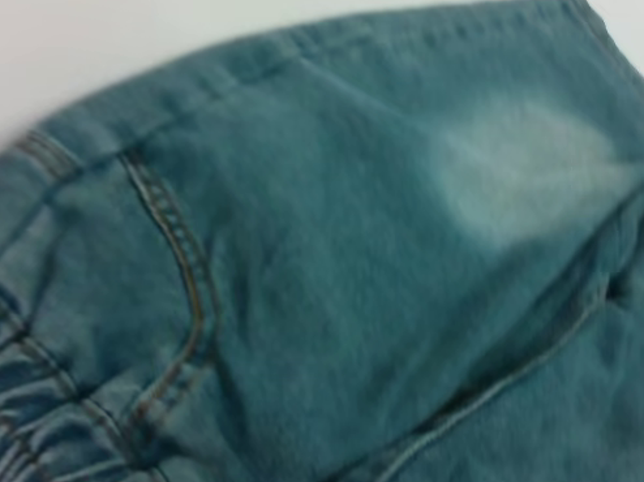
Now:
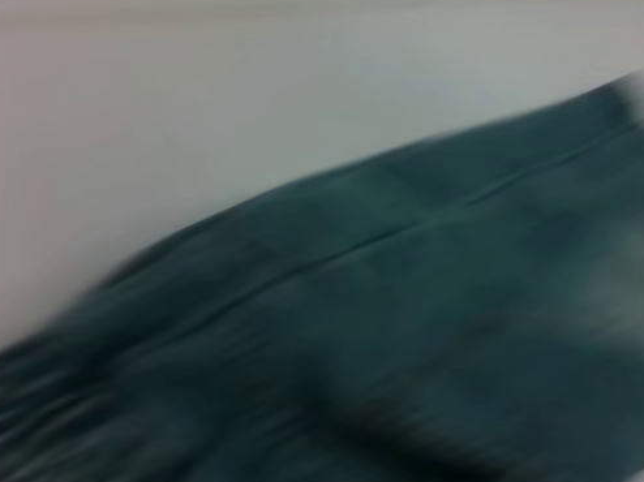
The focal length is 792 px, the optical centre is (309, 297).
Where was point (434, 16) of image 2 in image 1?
out of view
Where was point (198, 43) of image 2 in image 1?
out of view
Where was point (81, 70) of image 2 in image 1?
out of view
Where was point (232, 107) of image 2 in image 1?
out of view
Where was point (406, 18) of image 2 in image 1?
out of view
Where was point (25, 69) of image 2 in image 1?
out of view
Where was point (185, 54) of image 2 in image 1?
out of view
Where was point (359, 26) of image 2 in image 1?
out of view
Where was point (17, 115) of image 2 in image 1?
out of view
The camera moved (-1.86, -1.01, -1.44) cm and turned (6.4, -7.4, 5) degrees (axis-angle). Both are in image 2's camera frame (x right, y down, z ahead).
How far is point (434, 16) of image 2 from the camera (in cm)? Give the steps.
Same point in image 1: out of view, so can't triangulate
Depth by eye ≈ 49.1 cm
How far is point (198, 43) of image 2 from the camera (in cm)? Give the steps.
Same point in image 1: out of view, so can't triangulate
Depth by eye ≈ 39.3 cm
